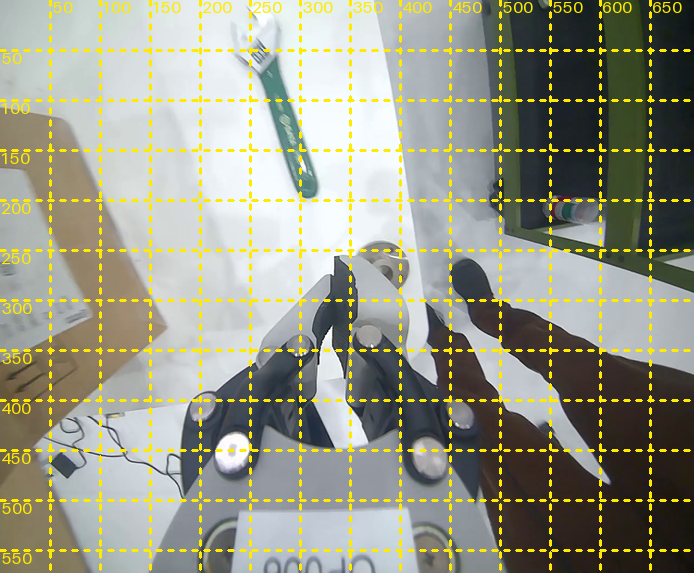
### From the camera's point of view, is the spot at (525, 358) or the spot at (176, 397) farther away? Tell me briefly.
The spot at (525, 358) is deeper.

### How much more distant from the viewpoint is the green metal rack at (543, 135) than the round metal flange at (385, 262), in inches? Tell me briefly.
Estimated 15.6 inches.

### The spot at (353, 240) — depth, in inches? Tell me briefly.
About 10.1 inches.

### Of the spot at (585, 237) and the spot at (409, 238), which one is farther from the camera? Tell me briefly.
The more distant is the spot at (585, 237).

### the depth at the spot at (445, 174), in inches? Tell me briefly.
Looks like 30.6 inches.

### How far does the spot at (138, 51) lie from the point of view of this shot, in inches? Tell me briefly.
8.2 inches, roughly.

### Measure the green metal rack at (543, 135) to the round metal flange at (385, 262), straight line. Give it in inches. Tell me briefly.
Around 29.2 inches, point to point.

